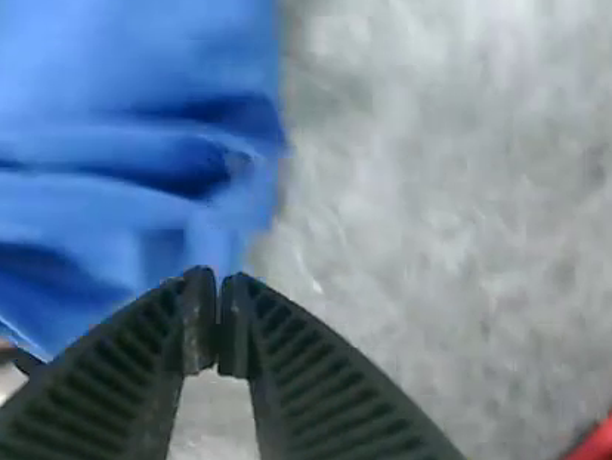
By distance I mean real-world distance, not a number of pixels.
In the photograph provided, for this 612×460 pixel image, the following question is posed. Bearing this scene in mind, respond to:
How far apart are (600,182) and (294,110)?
0.105 meters

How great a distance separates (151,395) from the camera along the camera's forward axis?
10.0 cm

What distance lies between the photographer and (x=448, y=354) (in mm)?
260

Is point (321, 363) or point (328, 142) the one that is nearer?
point (321, 363)

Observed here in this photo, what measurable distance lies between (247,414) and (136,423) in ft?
0.591

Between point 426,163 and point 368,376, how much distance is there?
0.129m

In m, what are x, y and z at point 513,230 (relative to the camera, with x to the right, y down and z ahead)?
(0.071, 0.000, 0.235)

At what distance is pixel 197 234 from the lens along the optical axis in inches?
8.90

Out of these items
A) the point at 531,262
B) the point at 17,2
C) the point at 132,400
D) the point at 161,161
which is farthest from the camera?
the point at 531,262

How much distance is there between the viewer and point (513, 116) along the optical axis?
214 millimetres

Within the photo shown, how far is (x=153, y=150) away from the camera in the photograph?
212 millimetres

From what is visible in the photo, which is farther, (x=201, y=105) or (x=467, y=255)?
(x=467, y=255)

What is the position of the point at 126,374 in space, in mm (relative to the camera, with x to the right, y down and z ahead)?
(-27, 22, 102)

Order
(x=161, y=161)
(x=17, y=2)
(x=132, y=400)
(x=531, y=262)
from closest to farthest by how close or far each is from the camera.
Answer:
1. (x=132, y=400)
2. (x=17, y=2)
3. (x=161, y=161)
4. (x=531, y=262)

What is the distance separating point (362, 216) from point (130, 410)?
14.5 cm

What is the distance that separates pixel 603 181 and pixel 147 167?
151mm

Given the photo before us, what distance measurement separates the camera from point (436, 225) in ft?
0.763

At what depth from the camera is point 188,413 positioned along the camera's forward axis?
0.871 ft

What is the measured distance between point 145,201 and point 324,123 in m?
0.066

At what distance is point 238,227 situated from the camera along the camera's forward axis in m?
0.223

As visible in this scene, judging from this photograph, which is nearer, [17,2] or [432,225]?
[17,2]

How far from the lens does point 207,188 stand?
0.220 m

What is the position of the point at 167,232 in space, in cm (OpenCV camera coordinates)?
(-4.8, 0.1, 22.7)
